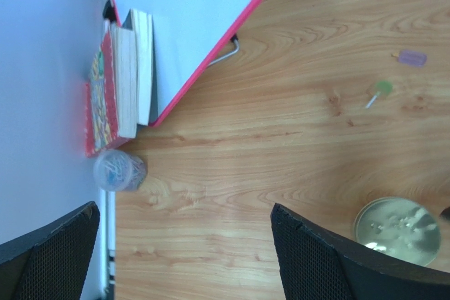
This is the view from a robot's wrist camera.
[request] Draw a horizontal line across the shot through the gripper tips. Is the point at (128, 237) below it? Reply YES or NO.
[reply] YES.
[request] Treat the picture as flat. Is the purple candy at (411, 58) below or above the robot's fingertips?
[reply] Above.
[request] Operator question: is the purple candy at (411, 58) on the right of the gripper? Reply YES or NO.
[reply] YES.
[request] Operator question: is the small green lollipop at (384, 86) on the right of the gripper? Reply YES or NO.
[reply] YES.
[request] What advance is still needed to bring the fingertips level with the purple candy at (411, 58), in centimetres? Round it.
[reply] 24 centimetres.
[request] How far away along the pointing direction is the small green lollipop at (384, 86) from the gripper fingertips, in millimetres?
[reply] 227 millimetres.
